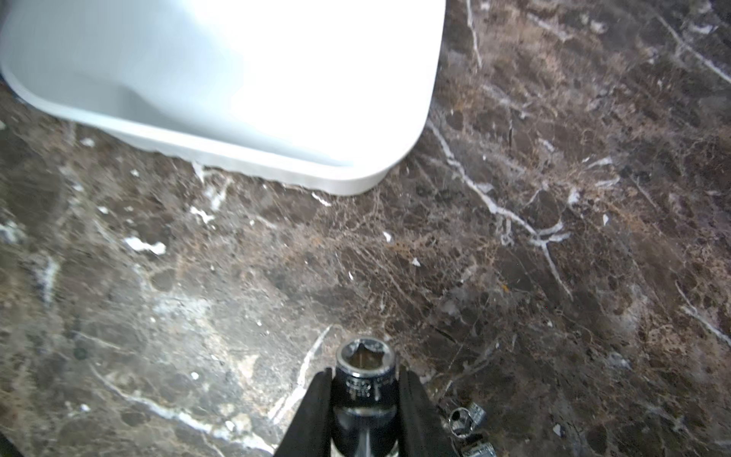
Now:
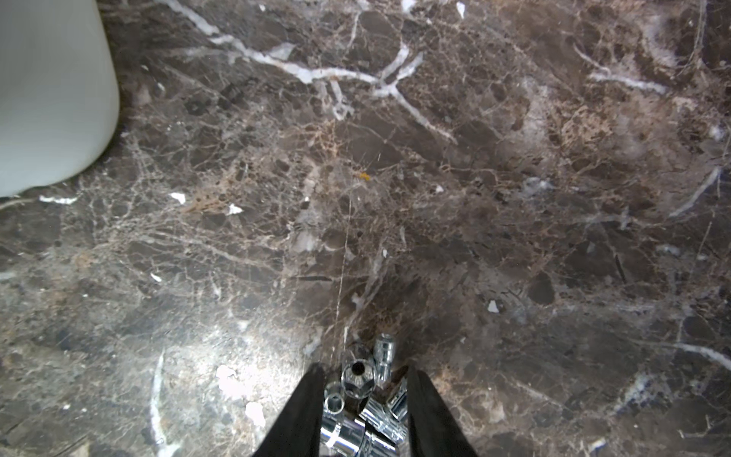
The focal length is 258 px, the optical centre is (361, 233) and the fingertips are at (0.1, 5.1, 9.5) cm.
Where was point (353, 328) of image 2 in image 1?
[455, 384]
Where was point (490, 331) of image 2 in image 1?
[549, 447]
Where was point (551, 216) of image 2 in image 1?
[622, 388]
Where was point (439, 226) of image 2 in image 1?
[541, 348]
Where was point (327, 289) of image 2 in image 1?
[450, 346]
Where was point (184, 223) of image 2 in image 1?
[382, 253]
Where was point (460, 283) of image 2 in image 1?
[540, 398]
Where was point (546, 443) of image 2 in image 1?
out of view
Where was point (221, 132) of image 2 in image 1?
[429, 213]
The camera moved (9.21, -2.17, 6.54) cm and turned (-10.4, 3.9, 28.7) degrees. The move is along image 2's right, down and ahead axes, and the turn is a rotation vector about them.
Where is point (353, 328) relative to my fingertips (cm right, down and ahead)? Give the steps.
Same point in image 1: (455, 384)
Lens distortion: small
Corrected for the turn = (455, 384) rotated by (10.4, -3.9, -28.7) degrees = (475, 273)
Parallax in x = 475 - 353 = 122 px
Pixels from centre = 475 - 361 = 114 px
Depth = (focal length * move right - pixels from centre * move ahead) / parallax = (258 * 9.21 - 114 * 6.54) / 122 = (2376.18 - 745.56) / 122 = 1630.62 / 122 = 13.4 cm
Right of the camera ≈ -0.4 cm
Down from the camera ≈ 4.6 cm
Offset = (right, down, depth) - fingertips = (-0.4, 4.6, 13.4) - (0.1, 5.1, 9.5) = (-0.5, -0.5, 3.9) cm
Would closing now pinch that exact spot? no
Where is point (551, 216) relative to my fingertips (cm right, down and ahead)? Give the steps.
Same point in image 1: (622, 388)
Lens distortion: small
Corrected for the turn = (622, 388) rotated by (10.4, -3.9, -28.7) degrees = (606, 204)
Parallax in x = 606 - 551 = 55 px
Pixels from centre = 606 - 361 = 245 px
Depth = (focal length * move right - pixels from centre * move ahead) / parallax = (258 * 9.21 - 245 * 6.54) / 55 = (2376.18 - 1602.3) / 55 = 773.88 / 55 = 14.1 cm
Right of the camera = (x - centre x) * depth / focal length = (551 - 361) * 14.1 / 258 = 10.4 cm
Down from the camera = (y - centre y) * depth / focal length = (216 - 233) * 14.1 / 258 = -0.9 cm
Offset = (right, down, depth) - fingertips = (10.4, -0.9, 14.1) - (0.1, 5.1, 9.5) = (10.3, -6.0, 4.6) cm
Would closing now pinch that exact spot? no
